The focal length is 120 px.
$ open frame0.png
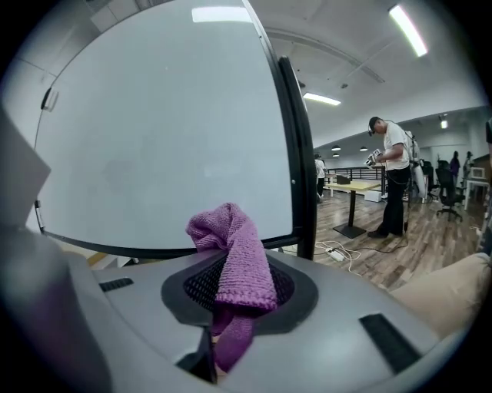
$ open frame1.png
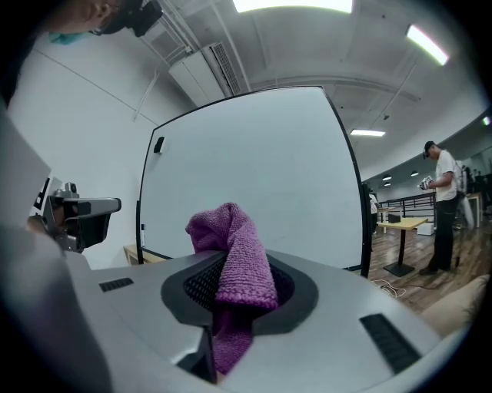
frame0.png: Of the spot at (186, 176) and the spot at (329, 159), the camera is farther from the spot at (329, 159).
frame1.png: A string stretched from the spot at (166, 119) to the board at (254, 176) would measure one hundred sixty-nine centimetres.
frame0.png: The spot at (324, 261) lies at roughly eighty-nine centimetres from the camera.
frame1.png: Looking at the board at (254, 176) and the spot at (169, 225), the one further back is the spot at (169, 225).
